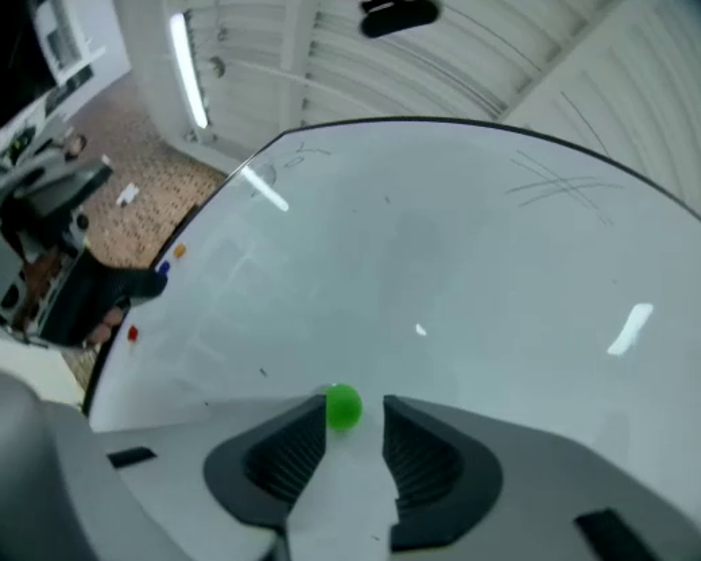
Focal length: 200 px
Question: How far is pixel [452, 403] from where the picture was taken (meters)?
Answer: I'd estimate 0.108 meters.

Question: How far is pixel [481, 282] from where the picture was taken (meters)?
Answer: I'd estimate 0.141 meters.

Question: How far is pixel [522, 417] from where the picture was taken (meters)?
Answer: I'd estimate 0.089 meters.

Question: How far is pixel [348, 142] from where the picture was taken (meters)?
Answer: I'd estimate 0.328 meters.

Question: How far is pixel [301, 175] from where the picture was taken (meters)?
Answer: I'd estimate 0.302 meters.

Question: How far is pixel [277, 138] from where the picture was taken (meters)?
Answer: I'd estimate 0.473 meters.

